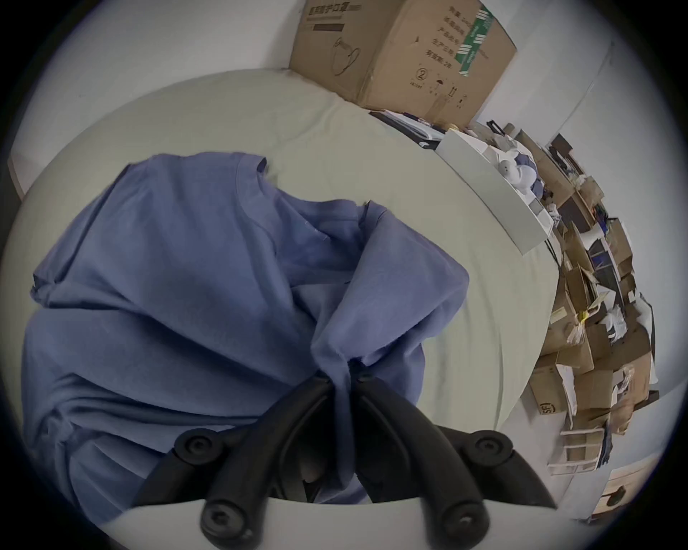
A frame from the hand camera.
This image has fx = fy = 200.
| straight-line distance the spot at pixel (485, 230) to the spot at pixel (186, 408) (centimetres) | 38.0 |
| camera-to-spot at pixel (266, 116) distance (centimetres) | 24.2 |
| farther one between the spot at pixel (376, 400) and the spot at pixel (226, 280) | spot at pixel (226, 280) |
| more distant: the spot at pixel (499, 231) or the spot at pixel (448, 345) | spot at pixel (499, 231) |
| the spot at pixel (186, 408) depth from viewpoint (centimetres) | 7.9 |
